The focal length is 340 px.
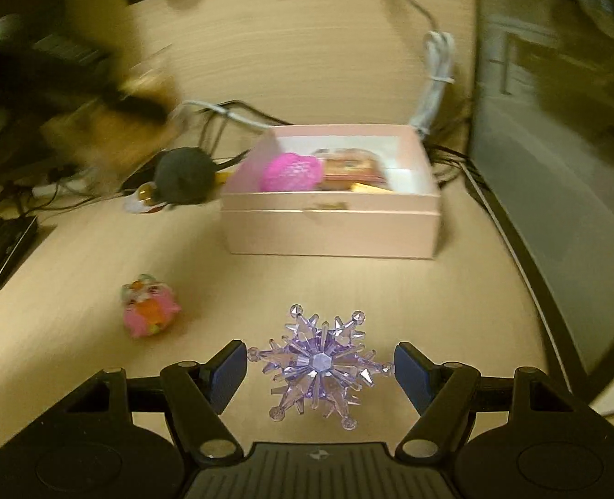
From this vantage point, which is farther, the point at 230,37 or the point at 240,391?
the point at 230,37

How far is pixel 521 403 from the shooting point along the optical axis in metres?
0.06

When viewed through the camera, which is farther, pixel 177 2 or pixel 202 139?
pixel 202 139

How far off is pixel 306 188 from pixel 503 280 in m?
0.22

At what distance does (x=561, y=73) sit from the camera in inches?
7.10

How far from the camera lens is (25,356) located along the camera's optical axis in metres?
0.25

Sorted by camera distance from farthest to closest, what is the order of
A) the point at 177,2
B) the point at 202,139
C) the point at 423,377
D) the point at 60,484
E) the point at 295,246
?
the point at 202,139 → the point at 177,2 → the point at 295,246 → the point at 423,377 → the point at 60,484

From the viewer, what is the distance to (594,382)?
0.14 meters

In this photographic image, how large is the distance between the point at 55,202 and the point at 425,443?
2.263 feet

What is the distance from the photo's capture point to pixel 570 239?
0.19 m

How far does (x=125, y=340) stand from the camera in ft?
0.86

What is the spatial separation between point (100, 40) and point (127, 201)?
285mm

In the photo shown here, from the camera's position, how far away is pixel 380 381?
21.5 centimetres

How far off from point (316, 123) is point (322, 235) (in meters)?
0.25

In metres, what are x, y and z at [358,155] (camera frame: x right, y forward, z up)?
(0.062, 0.414, 0.115)

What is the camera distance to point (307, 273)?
0.31 m

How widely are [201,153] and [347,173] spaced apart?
0.18 meters

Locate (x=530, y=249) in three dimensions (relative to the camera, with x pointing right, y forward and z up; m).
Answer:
(0.180, 0.242, 0.003)

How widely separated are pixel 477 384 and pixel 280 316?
0.20 meters

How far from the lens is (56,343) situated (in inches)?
10.39

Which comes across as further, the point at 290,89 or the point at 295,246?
the point at 290,89

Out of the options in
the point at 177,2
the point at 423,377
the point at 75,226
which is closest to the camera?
the point at 423,377

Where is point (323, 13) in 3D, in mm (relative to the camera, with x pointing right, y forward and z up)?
(20, 387, 314)
